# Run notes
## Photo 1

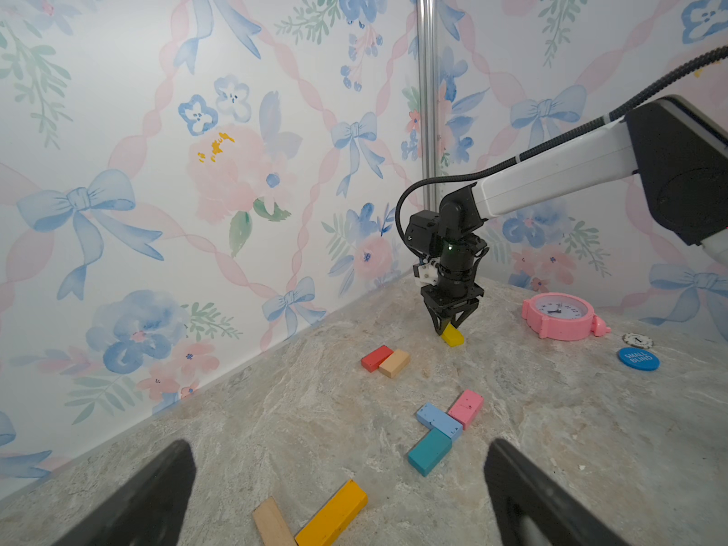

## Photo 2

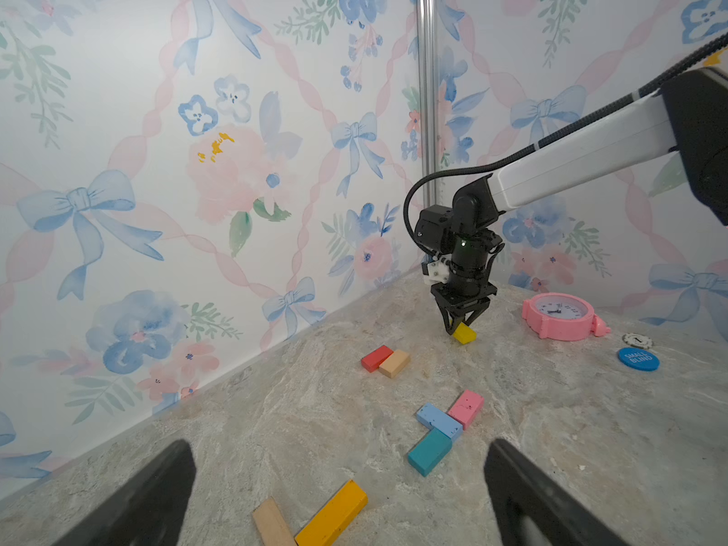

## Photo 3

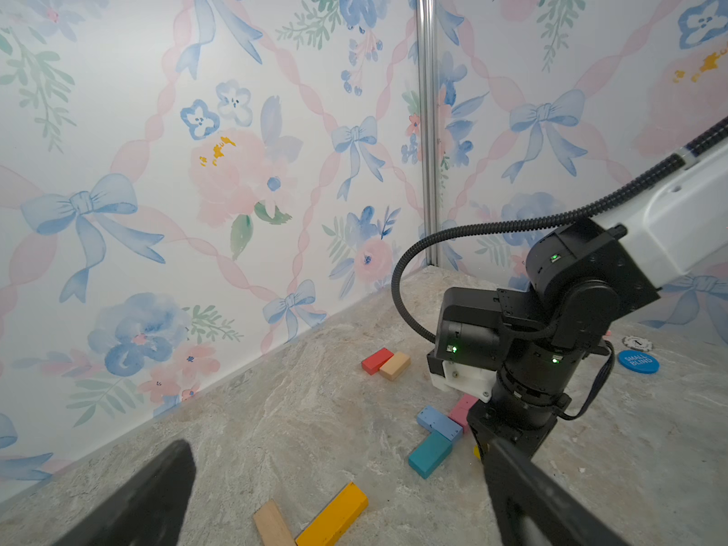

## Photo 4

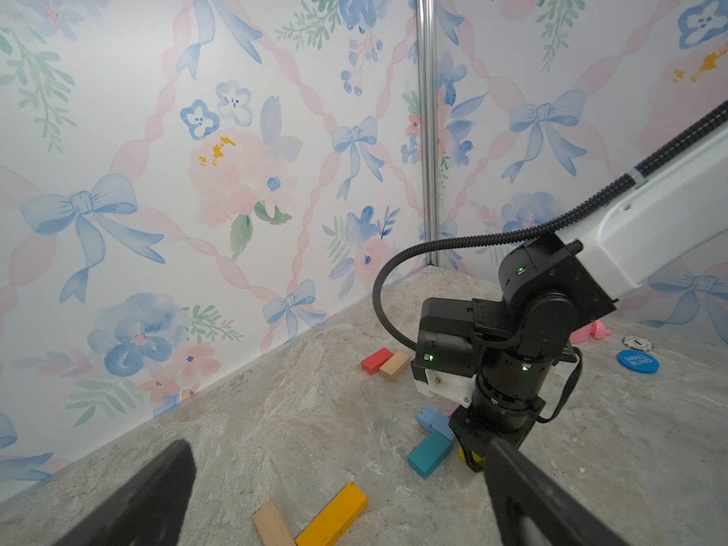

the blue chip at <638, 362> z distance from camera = 53.1 cm
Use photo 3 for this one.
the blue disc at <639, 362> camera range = 53.0 cm
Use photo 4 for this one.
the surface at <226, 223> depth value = 59.4 cm
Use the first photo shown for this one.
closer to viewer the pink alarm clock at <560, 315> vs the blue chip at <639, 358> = the blue chip
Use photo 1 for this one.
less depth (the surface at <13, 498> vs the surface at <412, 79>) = the surface at <13, 498>
